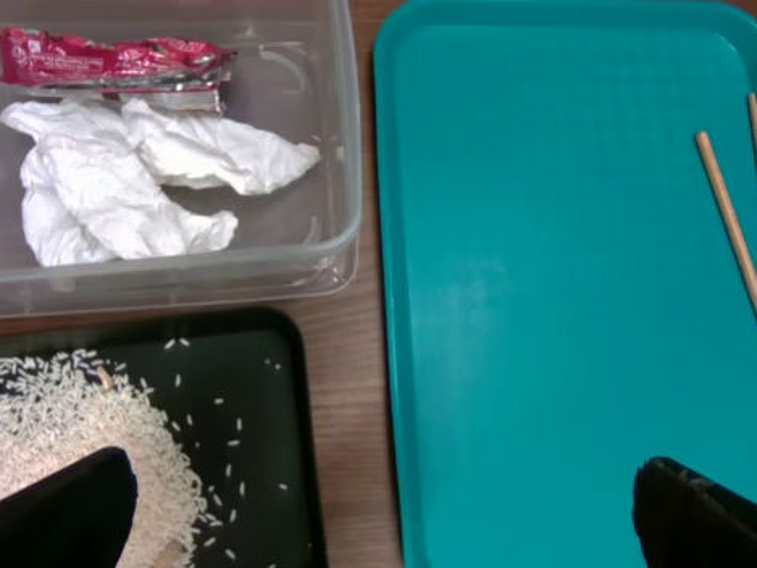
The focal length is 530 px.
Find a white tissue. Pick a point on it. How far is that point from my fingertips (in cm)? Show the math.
Where the fingertips would meet: pixel (381, 477), depth: about 9.5 cm
White tissue: pixel (200, 150), depth: about 29.8 cm
Ahead = object depth - fingertip depth = 29.8 - 9.5 = 20.3 cm
Right of the fingertips: about -10.5 cm
Down from the fingertips: about -11.4 cm
Distance = sqrt(ahead^2 + right^2 + down^2) = sqrt(20.3^2 + (-10.5)^2 + (-11.4)^2) = 25.5 cm
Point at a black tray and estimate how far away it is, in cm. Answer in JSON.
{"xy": [244, 354], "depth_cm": 32.5}
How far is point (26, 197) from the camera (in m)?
0.299
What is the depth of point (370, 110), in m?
0.358
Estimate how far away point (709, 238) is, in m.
0.373
